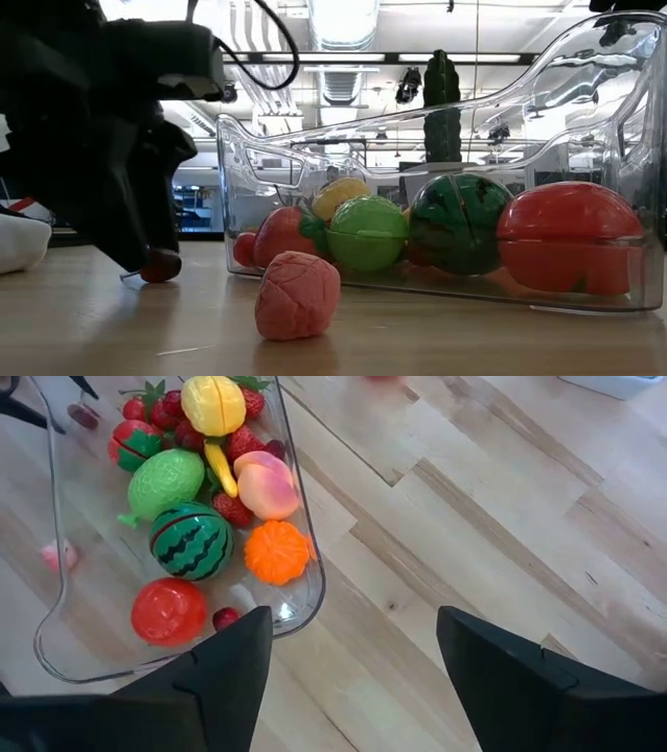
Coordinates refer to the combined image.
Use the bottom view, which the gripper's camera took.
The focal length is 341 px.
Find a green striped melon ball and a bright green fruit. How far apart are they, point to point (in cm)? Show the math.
Green striped melon ball: at (192, 541), depth ≈ 24.3 cm
Bright green fruit: at (165, 478), depth ≈ 26.7 cm
Gap across the image ≈ 6.0 cm
Depth gap = 26.7 - 24.3 = 2.4 cm
Distance = sqrt(gap across the image^2 + depth gap^2) = sqrt(6.0^2 + 2.4^2) = 6.5 cm
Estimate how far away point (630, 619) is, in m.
0.29
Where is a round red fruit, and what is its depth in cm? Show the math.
Pixel: (167, 611)
Edge pixels: (169, 578), (169, 646)
Span in pixels = 646 - 578 = 68 px
Physical span ≈ 5.2 cm
Depth = focal length * physical span / span in pixels = 341 * 5.2 / 68 = 26.1 cm
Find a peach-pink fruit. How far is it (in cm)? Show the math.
Pixel: (267, 486)
Edge pixels: (254, 451), (276, 518)
Span in pixels = sqrt((276 - 254)^2 + (518 - 451)^2) = 71 px
Physical span ≈ 5.9 cm
Depth = focal length * physical span / span in pixels = 341 * 5.9 / 71 = 28.3 cm
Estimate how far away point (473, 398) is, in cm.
32.7
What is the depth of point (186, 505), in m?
0.25
